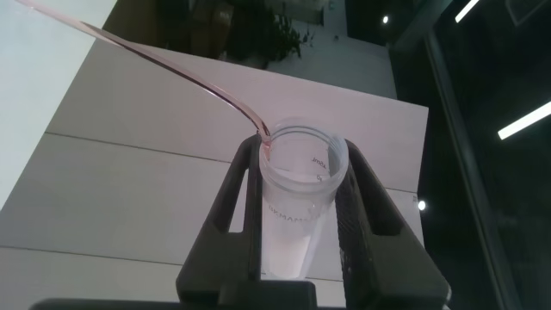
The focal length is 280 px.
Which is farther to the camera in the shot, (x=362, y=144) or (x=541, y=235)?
(x=541, y=235)

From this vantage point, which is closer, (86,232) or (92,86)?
(86,232)

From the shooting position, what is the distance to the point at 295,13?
3.698 meters

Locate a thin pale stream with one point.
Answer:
(172, 70)

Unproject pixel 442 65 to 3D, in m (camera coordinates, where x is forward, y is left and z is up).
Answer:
(3.689, -2.249, 1.240)

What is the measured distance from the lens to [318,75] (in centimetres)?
374.5

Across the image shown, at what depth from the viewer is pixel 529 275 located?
2.563 meters

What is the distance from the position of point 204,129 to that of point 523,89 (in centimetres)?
347.2

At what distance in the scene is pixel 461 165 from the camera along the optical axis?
10.193ft

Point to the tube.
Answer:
(296, 198)

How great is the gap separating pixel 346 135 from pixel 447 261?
2.736m

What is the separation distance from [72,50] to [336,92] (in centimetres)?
107.5

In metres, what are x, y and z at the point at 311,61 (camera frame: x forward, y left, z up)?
(3.814, -0.520, 1.319)

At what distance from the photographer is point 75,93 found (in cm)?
102.7

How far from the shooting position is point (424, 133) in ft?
4.437

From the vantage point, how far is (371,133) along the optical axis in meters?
1.276

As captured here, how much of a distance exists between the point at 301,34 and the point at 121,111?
11.387ft

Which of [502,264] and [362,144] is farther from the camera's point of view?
[502,264]

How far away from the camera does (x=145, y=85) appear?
1.089m
